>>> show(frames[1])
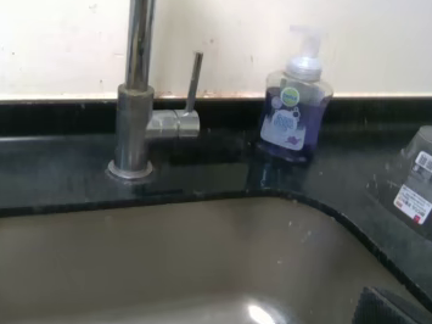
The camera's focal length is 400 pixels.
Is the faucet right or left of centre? left
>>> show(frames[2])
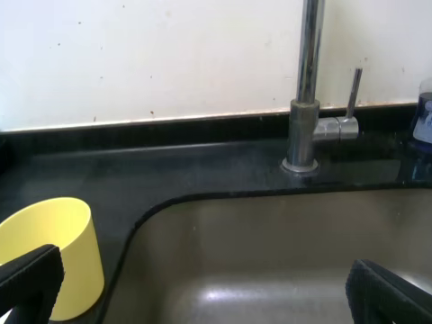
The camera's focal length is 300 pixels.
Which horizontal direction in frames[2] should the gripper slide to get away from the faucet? left
